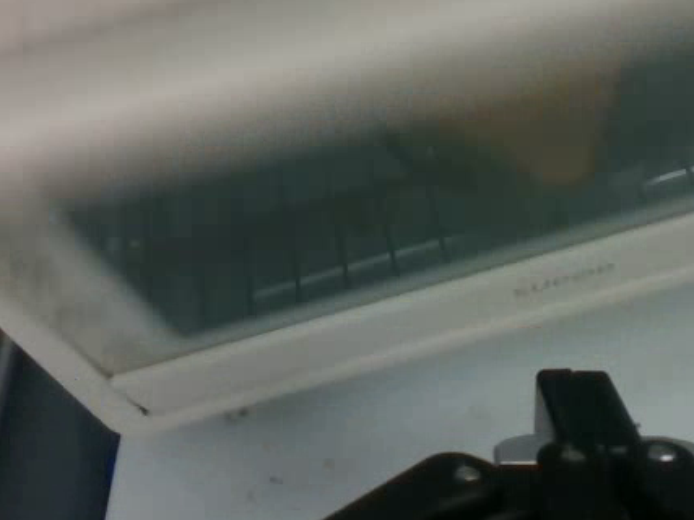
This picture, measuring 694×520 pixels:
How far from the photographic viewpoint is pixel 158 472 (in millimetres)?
495

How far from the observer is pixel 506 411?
45.9 centimetres

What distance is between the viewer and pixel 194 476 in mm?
487

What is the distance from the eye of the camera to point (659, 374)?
1.472 ft

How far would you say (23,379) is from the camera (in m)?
0.78

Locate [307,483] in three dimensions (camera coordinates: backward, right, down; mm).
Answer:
(-467, -18, 105)

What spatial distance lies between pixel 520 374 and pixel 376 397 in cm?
7.2

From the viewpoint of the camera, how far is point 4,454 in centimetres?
74.9

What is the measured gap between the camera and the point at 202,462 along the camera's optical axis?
490 millimetres

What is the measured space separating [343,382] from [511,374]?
8.5cm

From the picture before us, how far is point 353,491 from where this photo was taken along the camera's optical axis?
1.504ft

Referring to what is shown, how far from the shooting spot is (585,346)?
467 mm

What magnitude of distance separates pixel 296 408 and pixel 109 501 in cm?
10.2

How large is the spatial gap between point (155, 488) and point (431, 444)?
138 mm

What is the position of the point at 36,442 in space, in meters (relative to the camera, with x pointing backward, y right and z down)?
(-0.746, -0.227, 0.134)

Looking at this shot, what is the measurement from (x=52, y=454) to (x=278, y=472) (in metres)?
0.32

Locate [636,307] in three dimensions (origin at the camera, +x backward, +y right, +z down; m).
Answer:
(-0.473, 0.141, 0.024)
